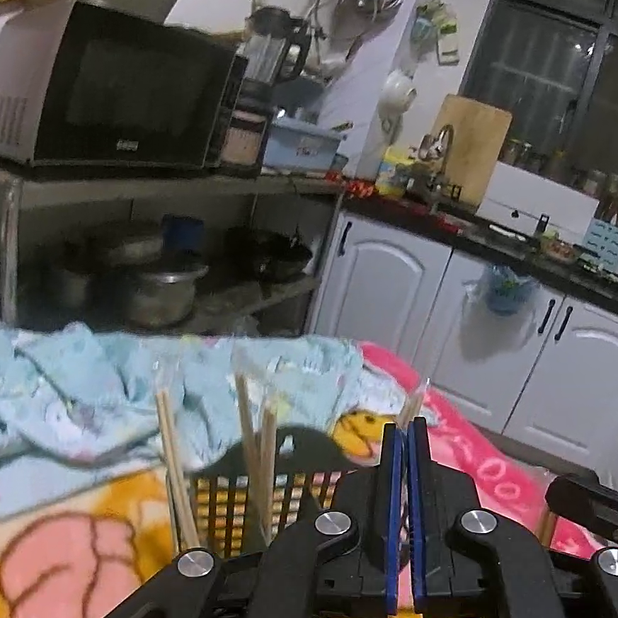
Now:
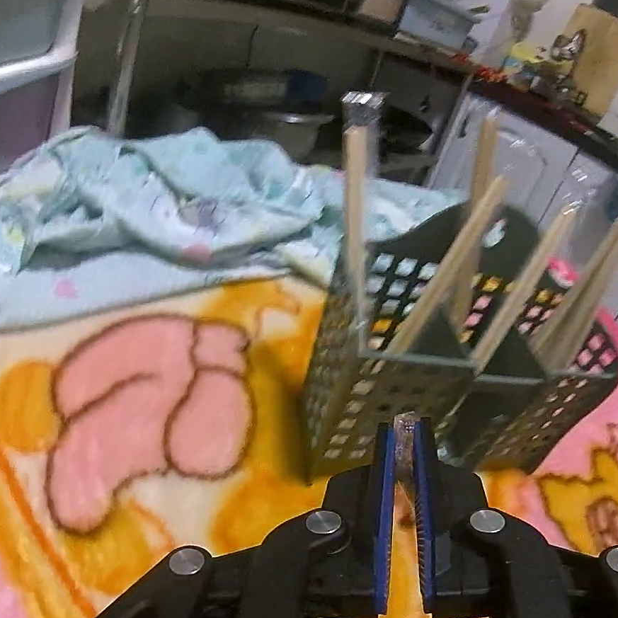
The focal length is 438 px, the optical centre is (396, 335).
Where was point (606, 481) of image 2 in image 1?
hidden
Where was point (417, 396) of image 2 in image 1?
hidden
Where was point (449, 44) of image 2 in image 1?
[318, 166]
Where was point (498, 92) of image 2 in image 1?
[369, 206]
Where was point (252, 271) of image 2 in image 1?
[131, 465]
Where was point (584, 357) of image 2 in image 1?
hidden
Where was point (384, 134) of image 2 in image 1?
[262, 267]
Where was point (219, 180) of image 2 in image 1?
[95, 383]
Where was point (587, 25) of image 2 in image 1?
[454, 117]
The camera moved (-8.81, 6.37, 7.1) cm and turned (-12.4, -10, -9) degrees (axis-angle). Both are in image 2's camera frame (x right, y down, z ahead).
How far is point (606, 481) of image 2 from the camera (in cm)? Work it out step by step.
In image 1: hidden, so can't triangulate
Depth: about 33.3 cm
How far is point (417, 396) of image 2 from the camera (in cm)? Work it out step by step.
In image 1: hidden, so can't triangulate
Depth: about 21.3 cm
